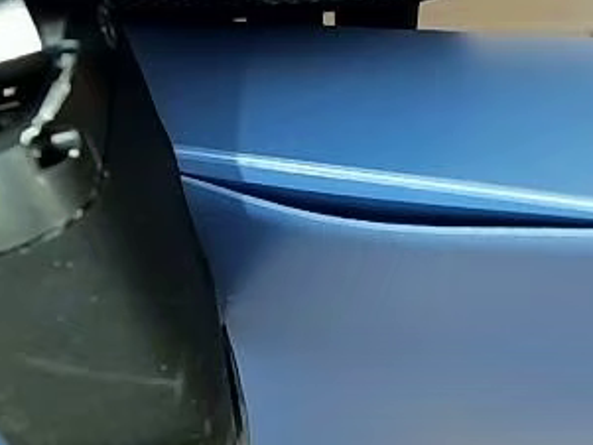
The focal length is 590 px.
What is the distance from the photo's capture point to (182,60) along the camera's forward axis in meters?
0.08

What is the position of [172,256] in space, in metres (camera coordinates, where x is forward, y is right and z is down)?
(0.063, -0.013, 0.004)

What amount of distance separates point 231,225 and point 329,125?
1.8cm

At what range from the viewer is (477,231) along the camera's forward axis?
8.0cm

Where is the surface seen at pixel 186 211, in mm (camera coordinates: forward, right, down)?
(69, -13, -1)

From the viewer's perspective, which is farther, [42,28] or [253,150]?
[253,150]

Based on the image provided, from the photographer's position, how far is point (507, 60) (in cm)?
8.9

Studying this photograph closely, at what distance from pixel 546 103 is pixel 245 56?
0.04 m

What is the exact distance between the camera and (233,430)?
0.08 m

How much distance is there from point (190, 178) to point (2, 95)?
0.03 m

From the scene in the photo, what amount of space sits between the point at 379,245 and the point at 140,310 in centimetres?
3.5

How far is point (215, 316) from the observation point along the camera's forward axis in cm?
7.6

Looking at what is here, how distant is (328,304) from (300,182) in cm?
2.6

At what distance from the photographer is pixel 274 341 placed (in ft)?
0.33

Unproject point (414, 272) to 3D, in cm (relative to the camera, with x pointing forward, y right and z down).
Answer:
(8.7, 1.6, 0.7)

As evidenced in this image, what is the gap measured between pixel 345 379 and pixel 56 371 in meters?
0.06

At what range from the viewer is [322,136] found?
7.6cm

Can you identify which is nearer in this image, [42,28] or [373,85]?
[42,28]

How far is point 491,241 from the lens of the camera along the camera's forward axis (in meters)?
0.08

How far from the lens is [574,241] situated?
0.08m
